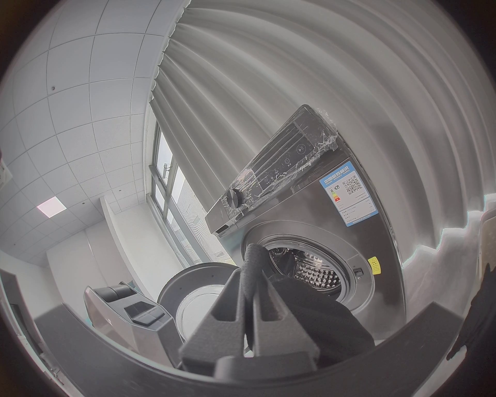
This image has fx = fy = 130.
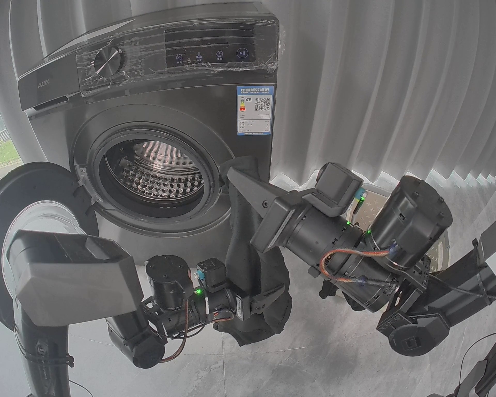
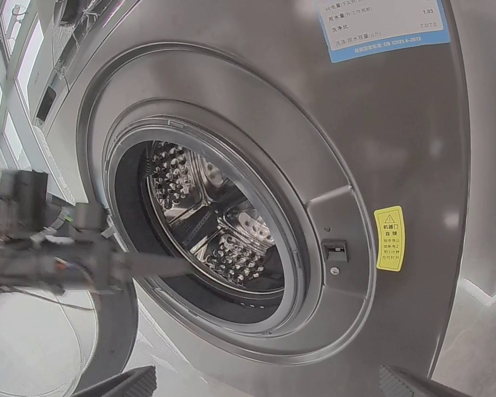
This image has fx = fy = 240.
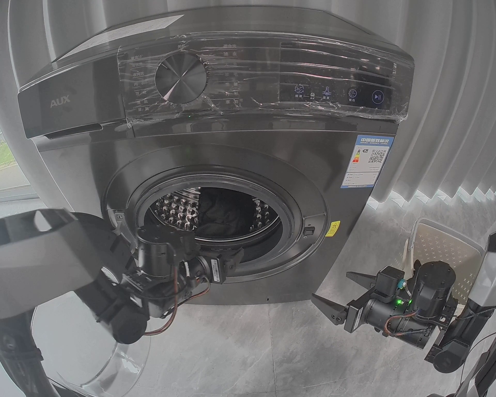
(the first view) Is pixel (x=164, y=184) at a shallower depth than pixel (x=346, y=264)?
No
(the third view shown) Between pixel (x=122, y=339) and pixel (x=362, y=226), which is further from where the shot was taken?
Pixel (x=122, y=339)
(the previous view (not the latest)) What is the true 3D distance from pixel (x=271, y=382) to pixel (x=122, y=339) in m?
0.3 metres
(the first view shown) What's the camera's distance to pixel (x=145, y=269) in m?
2.7 metres
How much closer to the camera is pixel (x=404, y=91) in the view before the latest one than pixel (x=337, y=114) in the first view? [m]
0.3 metres
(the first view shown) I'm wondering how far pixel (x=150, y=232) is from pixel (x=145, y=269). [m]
1.0 metres
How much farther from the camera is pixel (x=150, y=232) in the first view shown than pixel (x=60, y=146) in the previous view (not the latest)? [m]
2.9 metres
